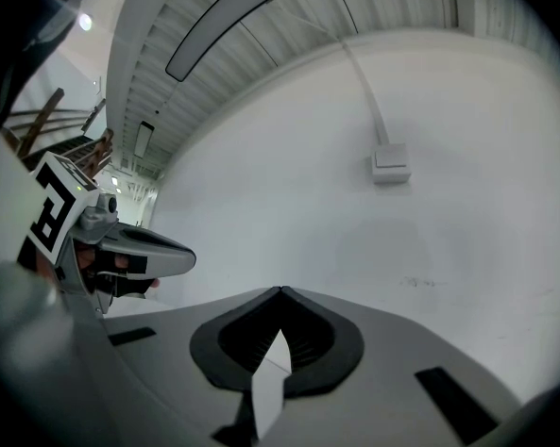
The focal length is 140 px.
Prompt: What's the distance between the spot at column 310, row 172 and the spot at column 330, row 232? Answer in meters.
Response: 0.201 m

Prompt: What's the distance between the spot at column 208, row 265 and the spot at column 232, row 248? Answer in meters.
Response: 0.203 m

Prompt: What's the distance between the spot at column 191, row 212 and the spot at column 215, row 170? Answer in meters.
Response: 0.342 m

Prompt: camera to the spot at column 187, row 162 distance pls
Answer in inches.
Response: 54.1 in

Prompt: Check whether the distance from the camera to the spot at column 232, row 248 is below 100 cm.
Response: yes

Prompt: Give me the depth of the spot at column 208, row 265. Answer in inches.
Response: 24.9 in

